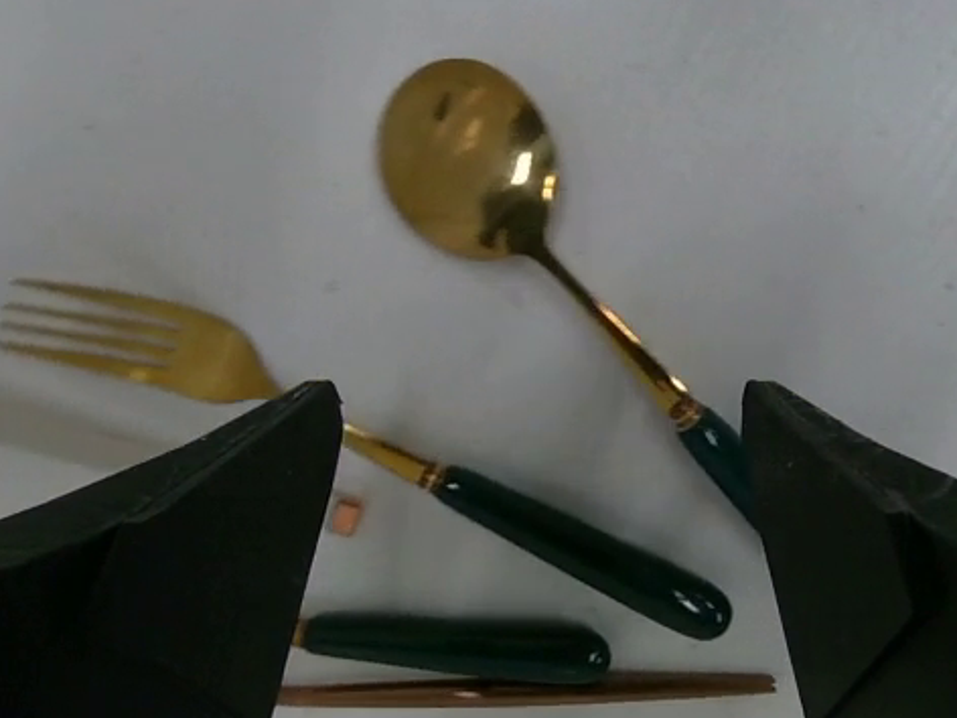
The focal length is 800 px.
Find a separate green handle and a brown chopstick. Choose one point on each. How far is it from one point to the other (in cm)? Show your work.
Separate green handle: pixel (455, 645), depth ~ 21.1 cm
Brown chopstick: pixel (520, 688), depth ~ 22.1 cm
Difference across the image ~ 2.3 cm
Depth difference = 22.1 - 21.1 = 1.0 cm
Distance = sqrt(difference across the image**2 + depth difference**2) = sqrt(2.3**2 + 1.0**2) = 2.5 cm
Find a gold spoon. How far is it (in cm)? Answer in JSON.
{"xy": [469, 181], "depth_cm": 18.3}
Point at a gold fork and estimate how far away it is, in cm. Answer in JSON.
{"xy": [175, 347], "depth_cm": 19.9}
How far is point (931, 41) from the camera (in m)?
0.170
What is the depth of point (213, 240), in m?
0.194
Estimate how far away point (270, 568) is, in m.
0.120
